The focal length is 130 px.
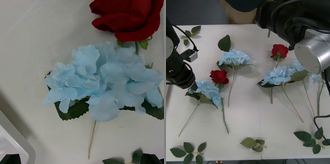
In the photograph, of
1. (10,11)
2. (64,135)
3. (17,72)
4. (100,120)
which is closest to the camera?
(100,120)

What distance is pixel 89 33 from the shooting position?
0.21 metres

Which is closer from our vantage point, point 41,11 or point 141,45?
point 141,45

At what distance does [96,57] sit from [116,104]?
0.200 ft

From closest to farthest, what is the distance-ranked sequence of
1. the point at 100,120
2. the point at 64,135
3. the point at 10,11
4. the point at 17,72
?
1. the point at 100,120
2. the point at 10,11
3. the point at 17,72
4. the point at 64,135

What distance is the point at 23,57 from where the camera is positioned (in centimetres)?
22.6

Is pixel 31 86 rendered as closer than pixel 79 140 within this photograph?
Yes

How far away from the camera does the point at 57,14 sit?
203 millimetres

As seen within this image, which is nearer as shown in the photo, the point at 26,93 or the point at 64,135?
the point at 26,93

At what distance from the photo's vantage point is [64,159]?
328 millimetres

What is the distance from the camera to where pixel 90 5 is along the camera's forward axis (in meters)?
0.18

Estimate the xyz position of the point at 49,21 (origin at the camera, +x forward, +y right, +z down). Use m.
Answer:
(0.206, -0.049, -0.090)

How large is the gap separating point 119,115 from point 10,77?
0.22 meters

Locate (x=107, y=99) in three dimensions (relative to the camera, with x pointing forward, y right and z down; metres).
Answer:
(0.152, 0.029, 0.020)

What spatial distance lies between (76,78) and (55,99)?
40 mm

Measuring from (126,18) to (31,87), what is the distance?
18.9cm

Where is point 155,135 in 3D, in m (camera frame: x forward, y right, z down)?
(0.302, 0.172, 0.125)

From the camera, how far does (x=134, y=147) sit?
1.034 ft

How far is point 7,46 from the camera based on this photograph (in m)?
0.22

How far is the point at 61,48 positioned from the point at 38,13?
5.9cm

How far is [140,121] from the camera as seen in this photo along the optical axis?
0.931 ft

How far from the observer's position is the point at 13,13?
0.20m

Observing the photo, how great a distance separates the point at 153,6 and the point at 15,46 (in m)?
0.20
